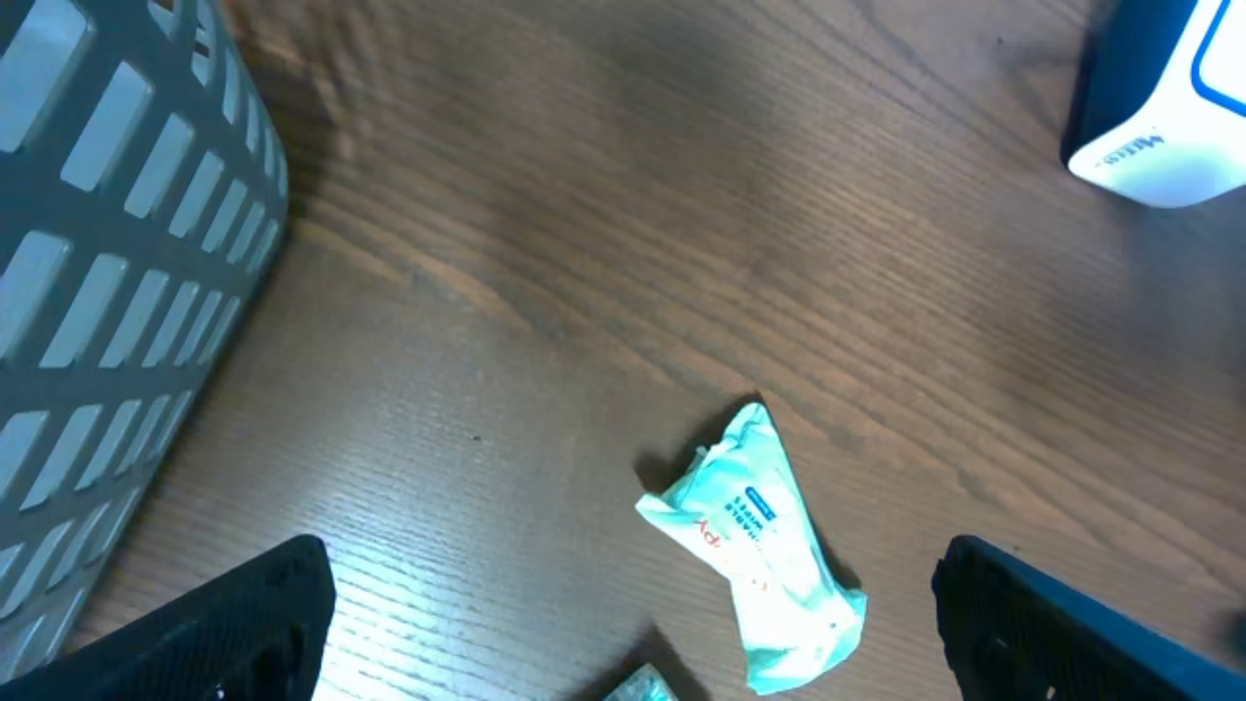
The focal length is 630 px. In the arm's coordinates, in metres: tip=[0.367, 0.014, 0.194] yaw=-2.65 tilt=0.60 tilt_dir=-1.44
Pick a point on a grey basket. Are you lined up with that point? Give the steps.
Grey basket: pixel (145, 191)
Where the gripper would land if lowered straight down: (520, 463)
Gap right in the picture ≈ -0.095 m
Gap up in the picture ≈ 0.071 m
Picture right, in the arm's axes = (cos(yaw), sin(yaw)) = (cos(-2.65), sin(-2.65)) = (-0.882, -0.472)
Picture up, in the arm's axes = (-sin(yaw), cos(yaw)) = (0.472, -0.882)
Move = gap right × picture right + gap up × picture up = -0.095 × (-0.882, -0.472) + 0.071 × (0.472, -0.882) = (0.117, -0.018) m
Goal = tip + move = (0.367, 0.014) + (0.117, -0.018) = (0.484, -0.004) m
Length of the move = √(0.117² + (-0.018)²) = 0.118 m
Lined up (within 0.02 m)? 0.118 ≥ 0.02, so no
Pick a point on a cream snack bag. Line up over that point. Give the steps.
Cream snack bag: pixel (732, 515)
Where the gripper would land if lowered straight down: (520, 463)
Gap right in the picture ≈ 0.089 m
Gap up in the picture ≈ -0.019 m
Picture right, in the arm's axes = (cos(yaw), sin(yaw)) = (cos(-2.65), sin(-2.65)) = (-0.882, -0.472)
Picture up, in the arm's axes = (-sin(yaw), cos(yaw)) = (0.472, -0.882)
Move = gap right × picture right + gap up × picture up = 0.089 × (-0.882, -0.472) + (-0.019) × (0.472, -0.882) = (-0.087, -0.025) m
Goal = tip + move = (0.367, 0.014) + (-0.087, -0.025) = (0.280, -0.011) m
Length of the move = √((-0.087)² + (-0.025)²) = 0.091 m
Already lined up (within 0.02 m)? 0.091 ≥ 0.02, so no
